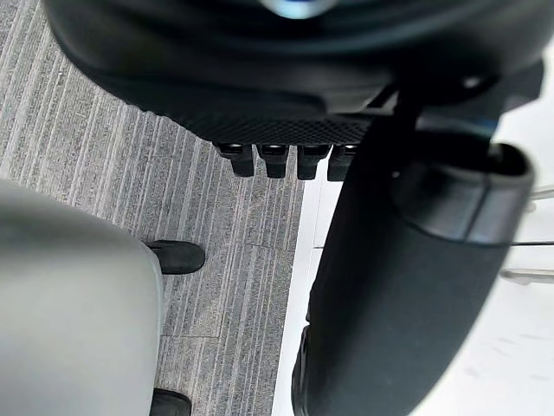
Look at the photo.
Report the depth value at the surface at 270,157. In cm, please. about 12 cm
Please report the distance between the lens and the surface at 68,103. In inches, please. about 20 in
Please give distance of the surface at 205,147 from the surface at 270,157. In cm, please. about 53 cm
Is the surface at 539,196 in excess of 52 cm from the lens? no
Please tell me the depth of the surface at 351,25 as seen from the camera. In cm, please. about 4 cm
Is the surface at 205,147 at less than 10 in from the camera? no
